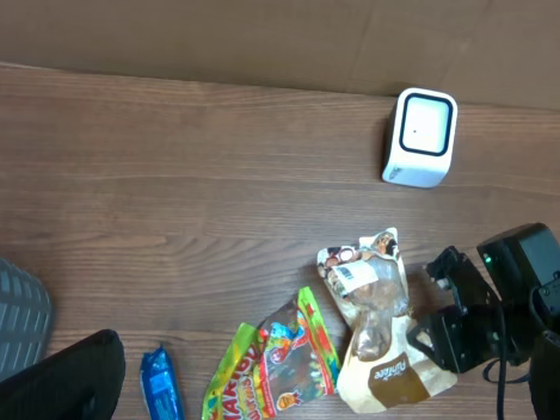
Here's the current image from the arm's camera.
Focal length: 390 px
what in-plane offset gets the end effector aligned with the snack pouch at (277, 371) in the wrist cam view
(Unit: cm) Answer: 5.3 to the left / 28.4 down
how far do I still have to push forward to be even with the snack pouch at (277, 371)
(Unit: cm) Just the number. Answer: 24.9
